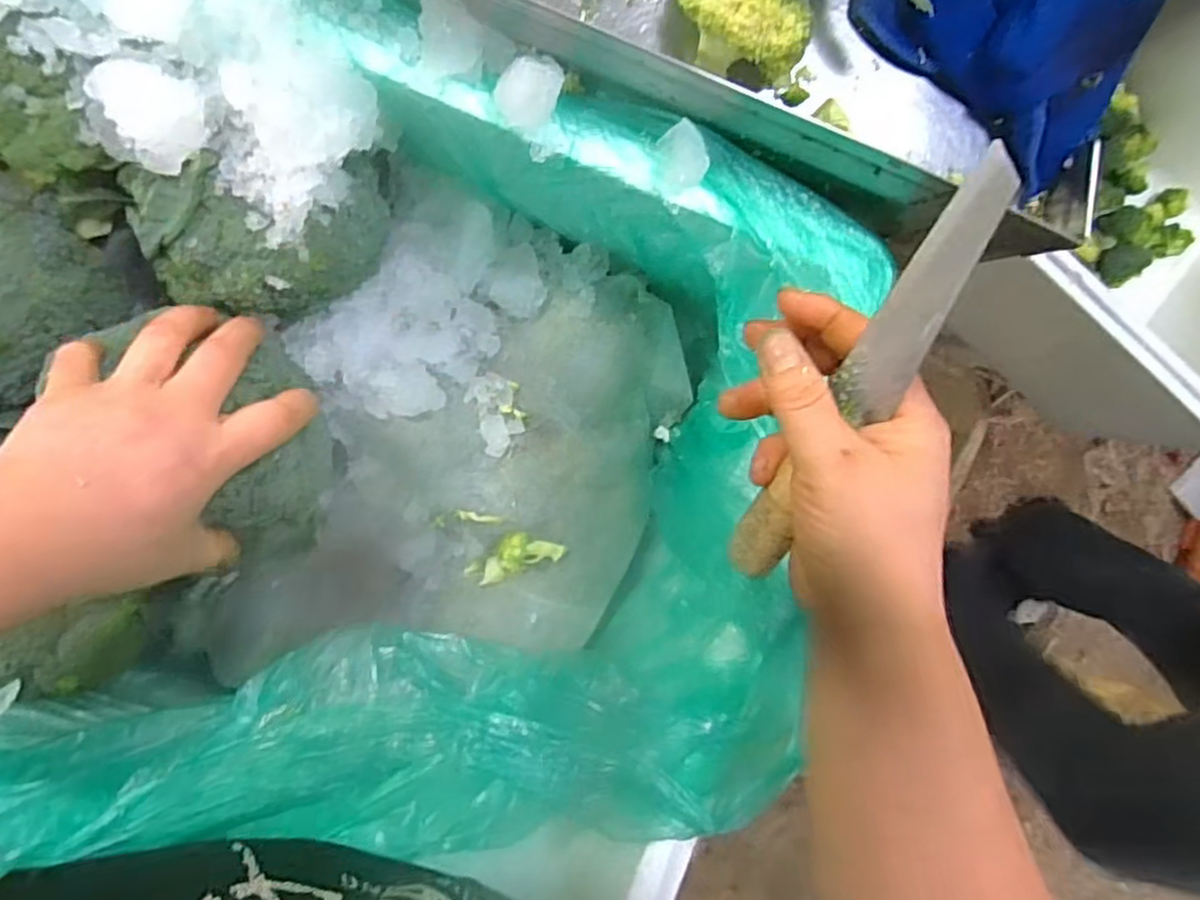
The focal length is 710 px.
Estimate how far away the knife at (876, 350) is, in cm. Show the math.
Opposite edges: (1014, 168), (743, 572)
Physical span across the view: about 19.3 cm
Apparent span = sqrt((1014 - 743)^2 + (572 - 168)^2) = 486 px
Distance from the camera = focal length * physical span / apparent span = 710 * 19.3 / 486 = 28.2 cm
